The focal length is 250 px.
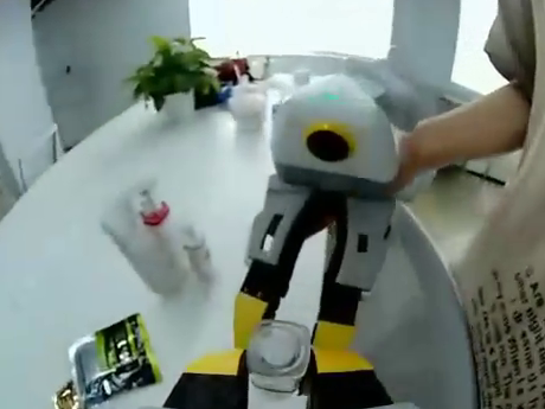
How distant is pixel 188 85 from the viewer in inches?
33.23

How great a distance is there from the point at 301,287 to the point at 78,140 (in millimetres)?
3526

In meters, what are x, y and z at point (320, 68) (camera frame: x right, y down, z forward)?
(0.415, -1.211, 1.949)

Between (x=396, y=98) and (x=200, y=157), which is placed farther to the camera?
(x=200, y=157)

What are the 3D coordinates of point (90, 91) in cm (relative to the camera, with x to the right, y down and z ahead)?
(-206.0, -140.5, 212.4)

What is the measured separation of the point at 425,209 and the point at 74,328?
2.04 m

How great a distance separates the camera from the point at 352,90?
121 millimetres

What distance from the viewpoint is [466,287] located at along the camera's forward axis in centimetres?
16.8

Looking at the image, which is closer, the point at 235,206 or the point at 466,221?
the point at 235,206

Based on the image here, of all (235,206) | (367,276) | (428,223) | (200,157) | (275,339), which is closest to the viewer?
(275,339)

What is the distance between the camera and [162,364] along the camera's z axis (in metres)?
0.27

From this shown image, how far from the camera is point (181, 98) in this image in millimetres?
898

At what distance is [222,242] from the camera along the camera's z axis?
0.44 m

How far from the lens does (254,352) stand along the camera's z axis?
9.9 centimetres

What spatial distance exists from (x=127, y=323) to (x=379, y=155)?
1.292 feet

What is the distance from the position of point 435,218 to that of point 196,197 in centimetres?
170.6

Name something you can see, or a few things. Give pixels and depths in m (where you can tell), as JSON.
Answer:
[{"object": "white table", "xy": [43, 270]}, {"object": "cap", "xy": [277, 351], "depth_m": 0.099}, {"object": "potted plant", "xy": [175, 69], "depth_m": 0.815}, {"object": "green sachet", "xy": [114, 356], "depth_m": 0.262}, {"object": "white tube", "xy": [141, 249], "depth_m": 0.277}, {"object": "small bottle", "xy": [198, 256], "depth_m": 0.328}]

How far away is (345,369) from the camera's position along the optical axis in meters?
0.08
